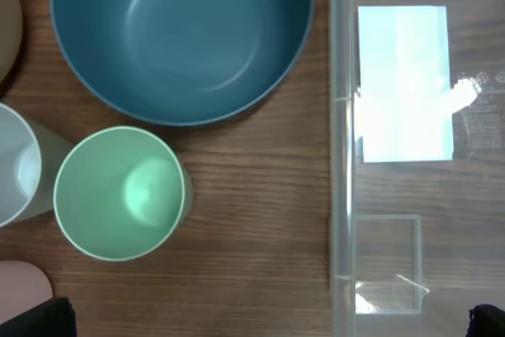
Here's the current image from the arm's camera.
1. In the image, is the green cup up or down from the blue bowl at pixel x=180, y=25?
Down
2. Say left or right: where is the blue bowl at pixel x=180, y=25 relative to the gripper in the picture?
Left
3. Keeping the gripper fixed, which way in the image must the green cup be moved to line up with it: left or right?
Right
